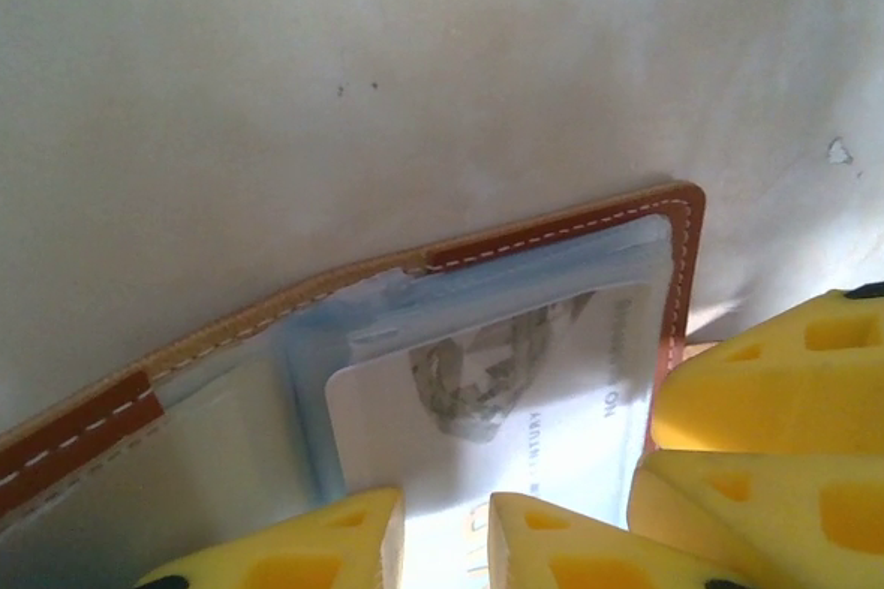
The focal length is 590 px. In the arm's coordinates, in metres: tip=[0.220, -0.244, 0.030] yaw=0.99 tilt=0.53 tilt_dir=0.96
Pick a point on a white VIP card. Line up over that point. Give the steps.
White VIP card: at (526, 402)
Going straight down, the gripper lands at: (437, 506)
Error right in the picture ≈ 0.016 m
Error up in the picture ≈ 0.015 m
Picture right, in the arm's axes = (cos(yaw), sin(yaw)) = (cos(0.99), sin(0.99)) = (0.549, 0.836)
Picture up, in the arm's axes = (-sin(yaw), cos(yaw)) = (-0.836, 0.549)
Move = error right × picture right + error up × picture up = 0.016 × (0.549, 0.836) + 0.015 × (-0.836, 0.549) = (-0.004, 0.022) m
Goal = tip + move = (0.220, -0.244) + (-0.004, 0.022) = (0.216, -0.222) m
Distance to move = √((-0.004)² + 0.022²) = 0.022 m
Already lined up (within 0.02 m)? 0.022 ≥ 0.02, so no
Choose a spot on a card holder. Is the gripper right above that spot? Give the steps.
Card holder: at (179, 454)
Going straight down, the gripper lands at: (437, 506)
Error right in the picture ≈ -0.035 m
Error up in the picture ≈ 0.020 m
Picture right, in the arm's axes = (cos(yaw), sin(yaw)) = (cos(0.99), sin(0.99)) = (0.549, 0.836)
Picture up, in the arm's axes = (-sin(yaw), cos(yaw)) = (-0.836, 0.549)
Move = error right × picture right + error up × picture up = -0.035 × (0.549, 0.836) + 0.020 × (-0.836, 0.549) = (-0.036, -0.018) m
Goal = tip + move = (0.220, -0.244) + (-0.036, -0.018) = (0.184, -0.262) m
Distance to move = √((-0.036)² + (-0.018)²) = 0.040 m
Lined up (within 0.02 m)? 0.040 ≥ 0.02, so no
